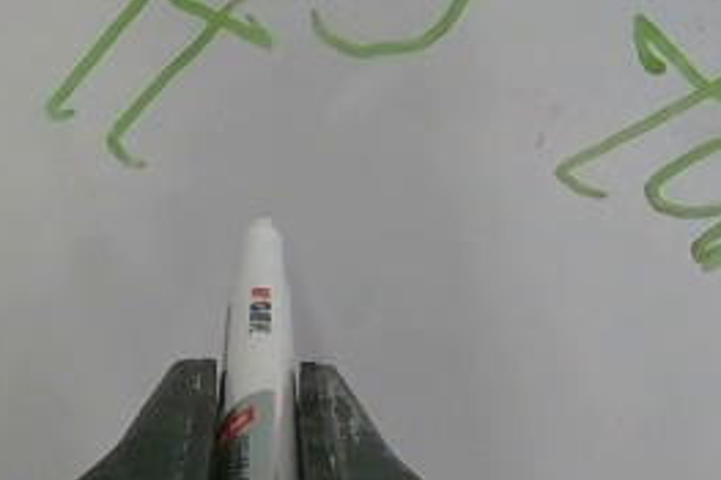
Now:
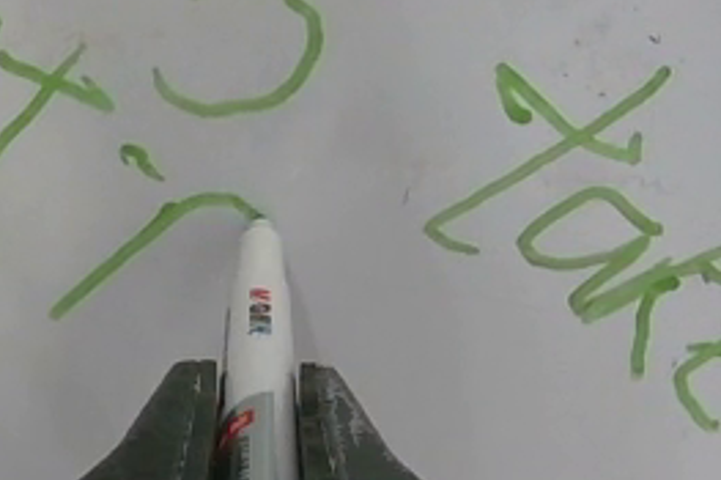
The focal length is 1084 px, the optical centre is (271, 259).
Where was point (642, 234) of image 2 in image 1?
out of view
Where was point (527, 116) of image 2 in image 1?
[661, 67]
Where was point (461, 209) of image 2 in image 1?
[592, 154]
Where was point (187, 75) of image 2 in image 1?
[343, 17]
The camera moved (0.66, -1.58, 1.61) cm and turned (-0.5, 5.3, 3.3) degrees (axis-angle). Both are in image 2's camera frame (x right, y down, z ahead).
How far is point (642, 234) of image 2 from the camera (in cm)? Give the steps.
Same point in image 1: out of view, so can't triangulate
Depth by eye ≈ 19.3 cm
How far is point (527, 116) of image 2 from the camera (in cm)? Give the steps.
Same point in image 1: (661, 67)
Lens distortion: small
Without the rotation = (661, 67) rotated by (0.5, -5.3, -3.3) degrees = (540, 44)
Shift in y = 44 - 116 = -72 px
Pixels from centre = 44 - 259 = -215 px
Depth = (focal length * move down - pixels from centre * move ahead) / shift = (1084 * (-1.58) - (-215) * 1.61) / (-72) = (-1712.72 - (-346.15)) / (-72) = -1366.57 / (-72) = 19.0 cm
